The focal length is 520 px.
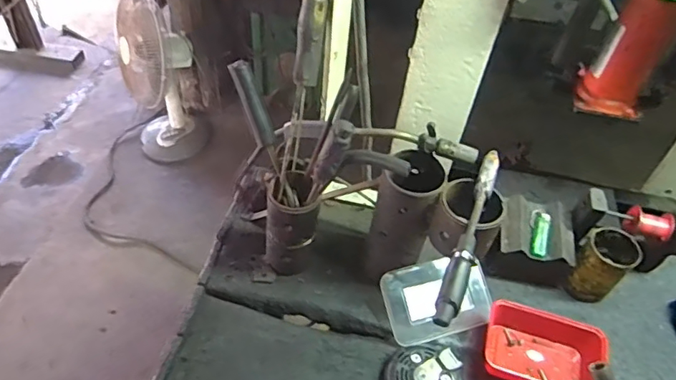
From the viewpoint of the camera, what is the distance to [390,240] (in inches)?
31.34

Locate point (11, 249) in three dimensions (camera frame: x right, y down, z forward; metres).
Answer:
(-1.403, 0.256, 2.177)

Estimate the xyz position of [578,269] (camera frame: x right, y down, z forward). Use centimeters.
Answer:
(39.3, 13.2, 86.4)

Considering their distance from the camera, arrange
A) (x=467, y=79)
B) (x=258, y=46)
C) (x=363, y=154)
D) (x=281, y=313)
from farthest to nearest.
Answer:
(x=258, y=46)
(x=467, y=79)
(x=281, y=313)
(x=363, y=154)

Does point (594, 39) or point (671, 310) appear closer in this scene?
point (671, 310)

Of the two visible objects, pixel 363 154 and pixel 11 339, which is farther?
pixel 11 339

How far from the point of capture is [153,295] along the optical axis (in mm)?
1860

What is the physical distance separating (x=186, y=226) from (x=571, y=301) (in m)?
1.64

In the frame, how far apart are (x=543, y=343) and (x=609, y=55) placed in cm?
55.9

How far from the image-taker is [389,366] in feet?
2.56

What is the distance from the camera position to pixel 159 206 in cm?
222.3

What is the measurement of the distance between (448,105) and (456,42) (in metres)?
0.12

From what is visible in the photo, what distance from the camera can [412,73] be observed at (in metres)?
0.98

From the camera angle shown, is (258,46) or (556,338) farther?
(258,46)

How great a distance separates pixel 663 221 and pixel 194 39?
192.4 centimetres

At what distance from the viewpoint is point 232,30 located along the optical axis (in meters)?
2.28

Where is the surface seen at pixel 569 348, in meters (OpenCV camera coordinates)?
(0.373, 0.258, 0.841)

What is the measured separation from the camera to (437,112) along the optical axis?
1.01 metres

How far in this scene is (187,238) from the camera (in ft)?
6.89

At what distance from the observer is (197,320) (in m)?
0.80

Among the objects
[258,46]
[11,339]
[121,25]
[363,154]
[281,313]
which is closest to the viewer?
[363,154]

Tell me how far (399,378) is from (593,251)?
374mm

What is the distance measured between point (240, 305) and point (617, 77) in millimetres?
819
